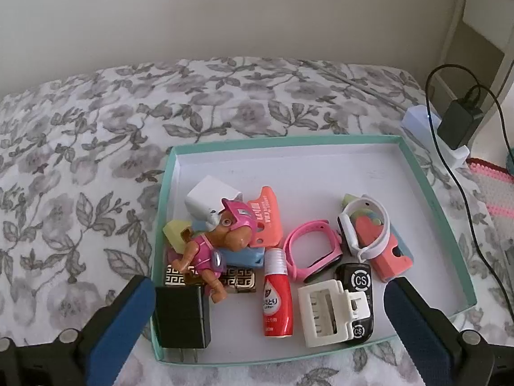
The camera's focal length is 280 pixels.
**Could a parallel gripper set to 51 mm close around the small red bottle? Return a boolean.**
true

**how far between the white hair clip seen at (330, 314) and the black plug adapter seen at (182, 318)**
114 mm

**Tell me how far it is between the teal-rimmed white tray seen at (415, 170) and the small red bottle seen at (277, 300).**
Somewhere around 231 mm.

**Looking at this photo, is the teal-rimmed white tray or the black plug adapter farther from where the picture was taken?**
Farther: the teal-rimmed white tray

